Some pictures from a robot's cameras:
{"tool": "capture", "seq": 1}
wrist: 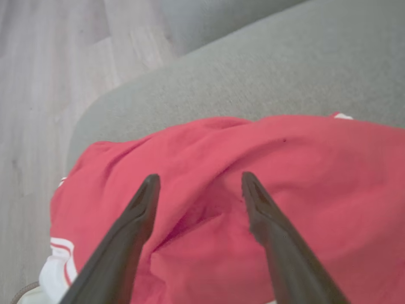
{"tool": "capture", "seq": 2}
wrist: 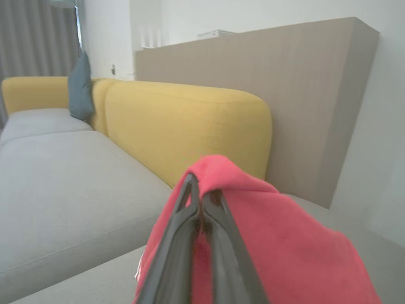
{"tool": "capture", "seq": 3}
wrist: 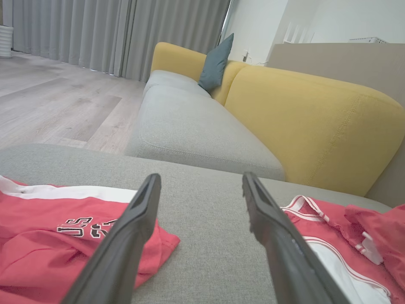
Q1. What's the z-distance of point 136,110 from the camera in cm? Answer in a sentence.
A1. Relative to the camera, point 136,110 sits at a depth of 205.2 centimetres.

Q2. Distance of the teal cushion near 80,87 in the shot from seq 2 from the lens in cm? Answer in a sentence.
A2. The photo places the teal cushion near 80,87 in the shot from seq 2 at a depth of 154.9 centimetres.

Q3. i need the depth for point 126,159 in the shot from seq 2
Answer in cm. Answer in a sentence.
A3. Along the camera's viewing axis, point 126,159 in the shot from seq 2 is 94.1 centimetres out.

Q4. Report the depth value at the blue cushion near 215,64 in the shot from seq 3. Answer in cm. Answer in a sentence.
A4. The z-distance from the camera to the blue cushion near 215,64 in the shot from seq 3 is 184.3 centimetres.

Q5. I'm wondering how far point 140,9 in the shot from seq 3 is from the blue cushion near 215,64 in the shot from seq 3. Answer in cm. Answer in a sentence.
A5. A straight line from the blue cushion near 215,64 in the shot from seq 3 to point 140,9 in the shot from seq 3 would be 214.1 centimetres long.

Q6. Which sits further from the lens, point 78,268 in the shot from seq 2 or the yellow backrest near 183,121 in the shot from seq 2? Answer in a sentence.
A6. Out of the yellow backrest near 183,121 in the shot from seq 2 and point 78,268 in the shot from seq 2, the one further from the camera is the yellow backrest near 183,121 in the shot from seq 2.

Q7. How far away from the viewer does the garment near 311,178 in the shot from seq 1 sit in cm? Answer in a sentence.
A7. The depth of the garment near 311,178 in the shot from seq 1 is 11.5 centimetres.

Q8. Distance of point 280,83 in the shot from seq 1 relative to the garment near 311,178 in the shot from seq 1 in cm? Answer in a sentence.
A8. A string stretched from the garment near 311,178 in the shot from seq 1 to point 280,83 in the shot from seq 1 would measure 13.5 centimetres.

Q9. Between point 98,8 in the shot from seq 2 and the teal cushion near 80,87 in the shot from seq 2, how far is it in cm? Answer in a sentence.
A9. The distance of the teal cushion near 80,87 in the shot from seq 2 from point 98,8 in the shot from seq 2 is about 113.7 centimetres.

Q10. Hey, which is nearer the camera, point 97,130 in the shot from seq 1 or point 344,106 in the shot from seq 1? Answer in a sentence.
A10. Between point 97,130 in the shot from seq 1 and point 344,106 in the shot from seq 1, the one that comes first in depth is point 344,106 in the shot from seq 1.

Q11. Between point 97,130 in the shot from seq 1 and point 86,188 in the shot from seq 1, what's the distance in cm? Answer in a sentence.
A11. The straight-line distance between point 97,130 in the shot from seq 1 and point 86,188 in the shot from seq 1 is 9.9 centimetres.

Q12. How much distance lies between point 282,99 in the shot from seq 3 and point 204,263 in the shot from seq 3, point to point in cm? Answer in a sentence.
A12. The distance from point 282,99 in the shot from seq 3 to point 204,263 in the shot from seq 3 is 87.9 centimetres.

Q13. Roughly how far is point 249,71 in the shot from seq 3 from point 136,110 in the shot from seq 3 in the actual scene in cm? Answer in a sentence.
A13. The distance of point 249,71 in the shot from seq 3 from point 136,110 in the shot from seq 3 is about 115.4 centimetres.

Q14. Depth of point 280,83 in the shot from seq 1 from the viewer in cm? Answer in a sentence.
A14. The z-distance from the camera to point 280,83 in the shot from seq 1 is 21.8 centimetres.

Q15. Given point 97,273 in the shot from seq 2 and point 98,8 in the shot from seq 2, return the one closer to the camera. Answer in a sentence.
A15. Comparing point 97,273 in the shot from seq 2 with point 98,8 in the shot from seq 2, the nearer to the camera is point 97,273 in the shot from seq 2.

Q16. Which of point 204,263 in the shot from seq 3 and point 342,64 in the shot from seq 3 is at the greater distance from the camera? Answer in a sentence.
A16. Looking at point 204,263 in the shot from seq 3 and point 342,64 in the shot from seq 3, the one further back is point 342,64 in the shot from seq 3.

